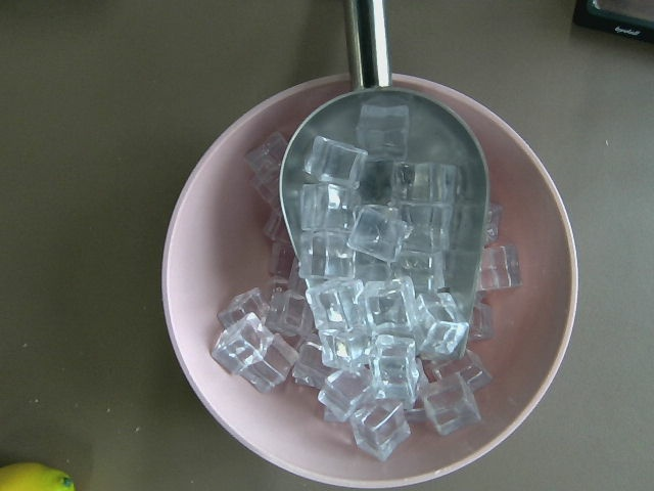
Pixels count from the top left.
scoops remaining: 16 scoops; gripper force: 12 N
how far away is the metal scoop at pixel (383, 204) from the camera in this shot
Answer in mm.
=> ~239mm.
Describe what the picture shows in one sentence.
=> A metal scoop rests in a pink bowl of clear ice cubes on a grey-brown surface, with part of a yellow fruit in one corner and the edge of a dark object in another.
Given the spot at (408, 163) and the spot at (3, 139), return the one farther from the camera.
=> The spot at (3, 139).
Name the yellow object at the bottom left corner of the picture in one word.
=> Lemon
how far away is the spot at (114, 180) from the camera in this shot
Answer in mm.
=> ~327mm.
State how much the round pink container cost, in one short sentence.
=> I can't tell its price from the photo.
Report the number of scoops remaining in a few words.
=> 16 scoops
Which is further off, the spot at (529, 423) or the spot at (264, 400)?
=> The spot at (529, 423).
